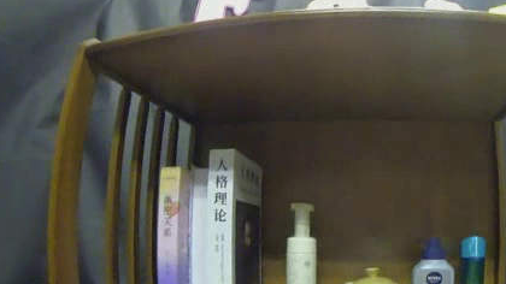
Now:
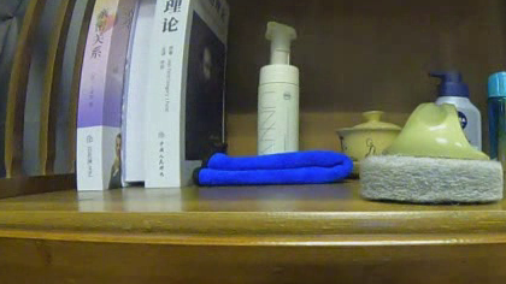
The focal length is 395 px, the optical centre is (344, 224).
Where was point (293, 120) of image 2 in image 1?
[312, 282]
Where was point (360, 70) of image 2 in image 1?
[367, 223]
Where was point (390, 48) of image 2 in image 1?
[391, 203]
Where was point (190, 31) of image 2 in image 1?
[235, 216]
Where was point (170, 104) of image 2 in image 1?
[225, 275]
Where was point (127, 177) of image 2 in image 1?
out of view
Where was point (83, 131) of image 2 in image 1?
out of view
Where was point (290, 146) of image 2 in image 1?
out of view
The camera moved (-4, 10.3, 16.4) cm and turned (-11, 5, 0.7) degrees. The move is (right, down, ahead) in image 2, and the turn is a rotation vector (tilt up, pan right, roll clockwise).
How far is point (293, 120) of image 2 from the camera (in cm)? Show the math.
In image 1: (312, 282)
Lens distortion: too large to triangulate
Estimated depth ≈ 39.2 cm
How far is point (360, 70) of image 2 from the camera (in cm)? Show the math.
In image 1: (367, 223)
Lens distortion: too large to triangulate
Estimated depth ≈ 47.9 cm
